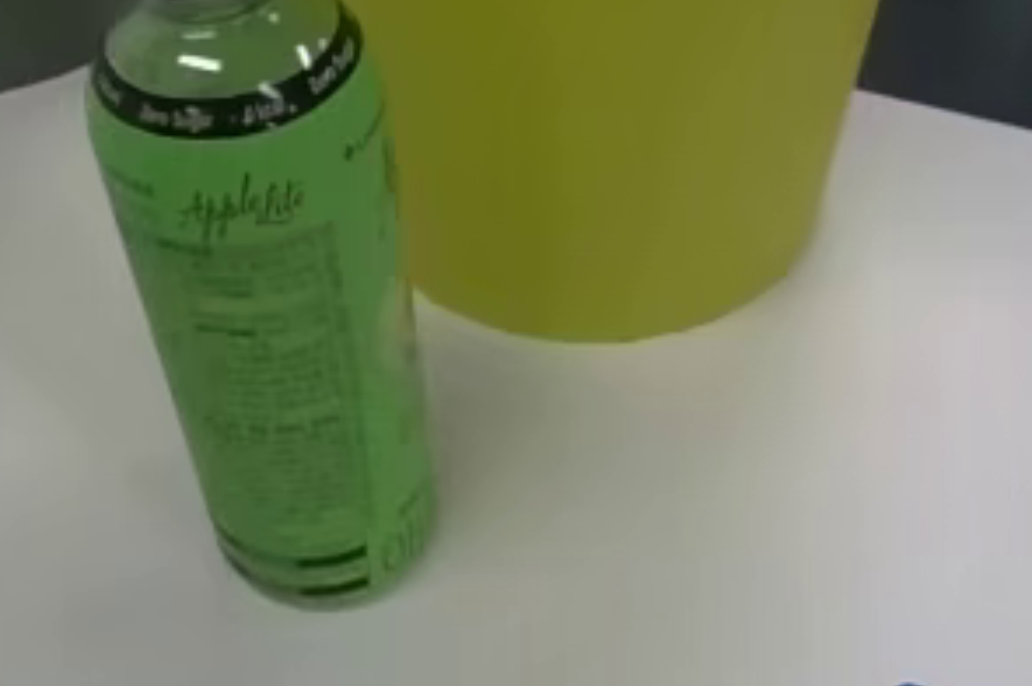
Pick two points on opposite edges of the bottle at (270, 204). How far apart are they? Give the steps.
Actual size ≈ 5.8 cm
Edges: (128, 247), (389, 168)
Size in pixels = √((389 − 128)² + (247 − 168)²) = 273 px
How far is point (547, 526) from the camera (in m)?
0.39
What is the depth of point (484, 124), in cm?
37.8
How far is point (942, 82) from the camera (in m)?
1.67
